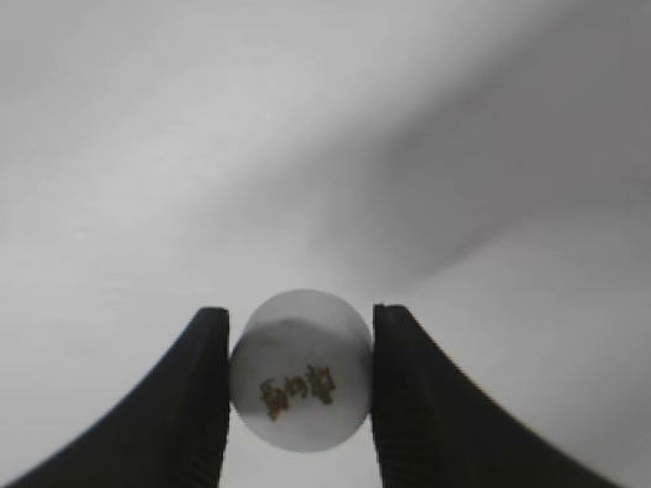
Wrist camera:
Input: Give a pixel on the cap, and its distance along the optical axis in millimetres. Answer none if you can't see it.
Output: <303, 370>, 115 mm
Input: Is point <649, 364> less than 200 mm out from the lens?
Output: yes
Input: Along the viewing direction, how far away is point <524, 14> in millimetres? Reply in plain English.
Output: Somewhere near 138 mm.
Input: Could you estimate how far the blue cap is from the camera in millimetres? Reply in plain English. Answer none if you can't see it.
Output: none
